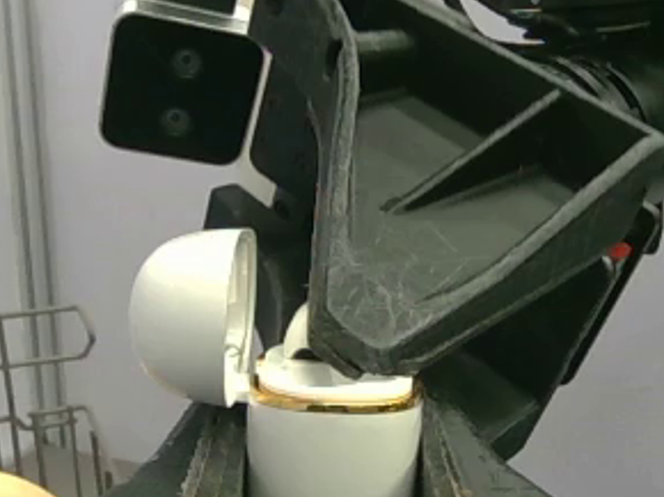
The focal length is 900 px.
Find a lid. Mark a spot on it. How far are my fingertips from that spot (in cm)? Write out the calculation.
Where the fingertips would meet: pixel (332, 408), depth ≈ 14.9 cm
Lid: pixel (195, 287), depth ≈ 11.0 cm
Ahead = object depth - fingertip depth = 11.0 - 14.9 = -3.9 cm
Right of the fingertips ≈ -1.6 cm
Down from the fingertips ≈ -2.0 cm
Distance = sqrt(ahead^2 + right^2 + down^2) = sqrt((-3.9)^2 + (-1.6)^2 + (-2.0)^2) = 4.7 cm
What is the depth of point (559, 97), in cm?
18.0
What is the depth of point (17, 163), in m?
0.952
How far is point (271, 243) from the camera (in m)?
0.204
